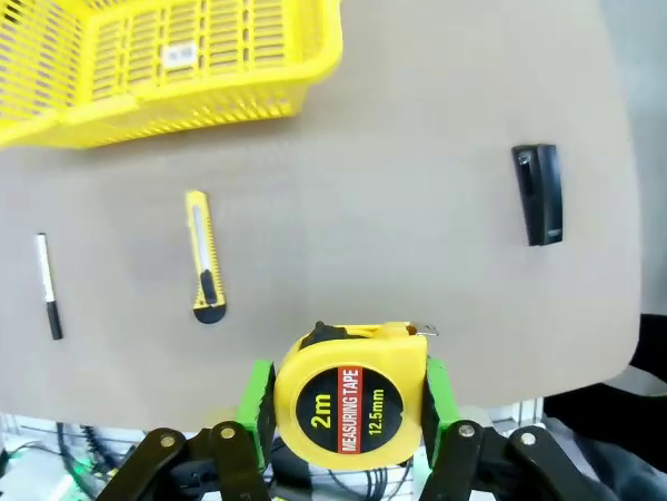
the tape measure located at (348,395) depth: 124 mm
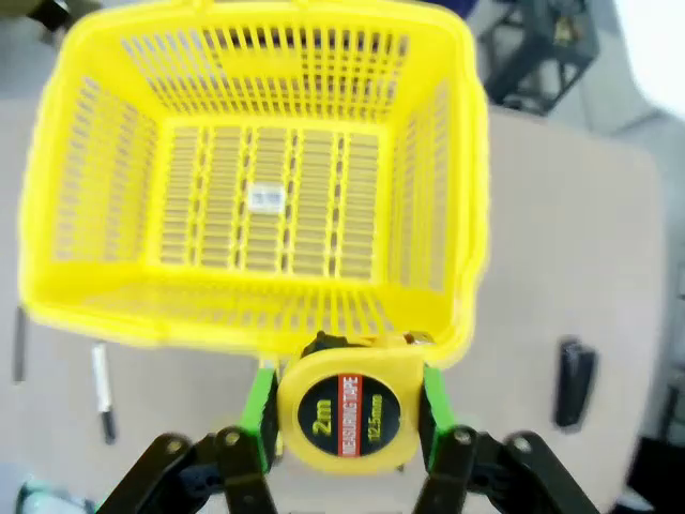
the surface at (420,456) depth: 442 mm
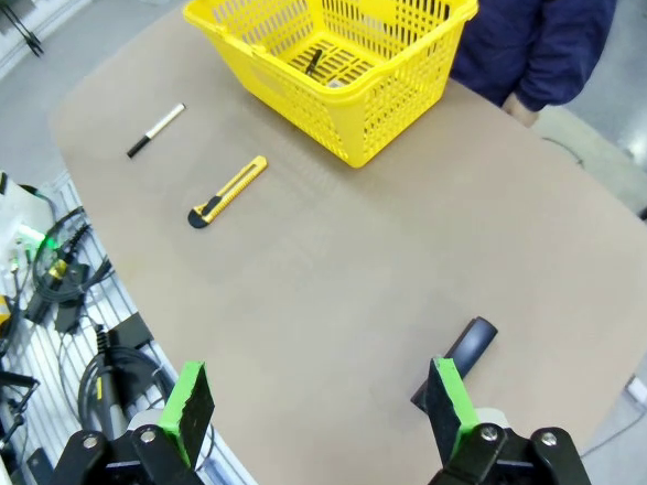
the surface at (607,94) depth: 1593 mm
